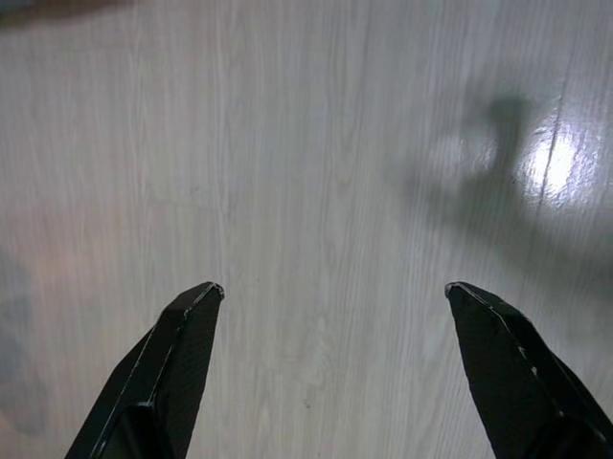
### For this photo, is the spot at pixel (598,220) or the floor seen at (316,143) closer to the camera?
spot at pixel (598,220)

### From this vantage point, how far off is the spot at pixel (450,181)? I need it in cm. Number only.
38.1

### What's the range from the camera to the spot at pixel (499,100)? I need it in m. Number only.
0.347

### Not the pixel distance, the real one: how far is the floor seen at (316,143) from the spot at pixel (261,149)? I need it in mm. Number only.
74

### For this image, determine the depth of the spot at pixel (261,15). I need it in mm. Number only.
433

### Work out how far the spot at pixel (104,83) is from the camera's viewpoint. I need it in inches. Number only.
22.8

